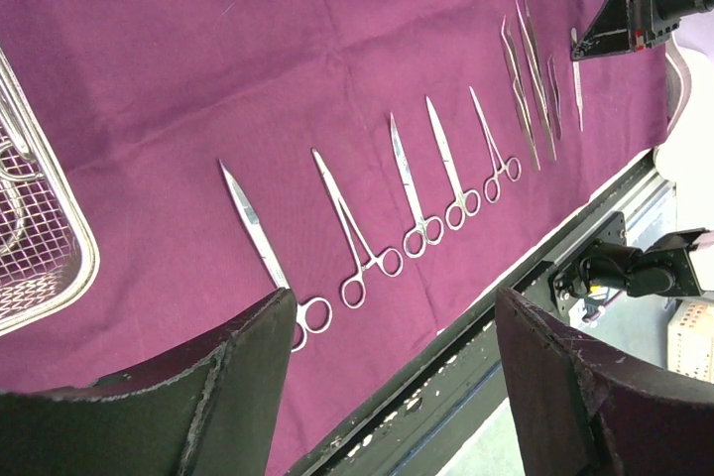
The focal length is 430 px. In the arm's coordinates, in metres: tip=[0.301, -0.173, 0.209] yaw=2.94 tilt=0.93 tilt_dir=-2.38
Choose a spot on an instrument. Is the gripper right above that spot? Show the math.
Instrument: pixel (251, 222)
Going straight down, the gripper lands at: (227, 231)
Gap right in the image: about 0.017 m
Gap up in the image: about 0.005 m
Image right, in the arm's axes = (cos(yaw), sin(yaw)) = (cos(2.94), sin(2.94)) = (-0.980, 0.200)
Image up, in the arm's axes = (-sin(yaw), cos(yaw)) = (-0.200, -0.980)
Move = gap right * image right + gap up * image up = 0.017 * (-0.980, 0.200) + 0.005 * (-0.200, -0.980) = (-0.018, -0.001) m
Goal = tip + move = (0.301, -0.173) + (-0.018, -0.001) = (0.283, -0.174) m
Length of the move = sqrt((-0.018)^2 + (-0.001)^2) = 0.018 m
Lined up (within 0.02 m)? 0.018 < 0.02, so yes
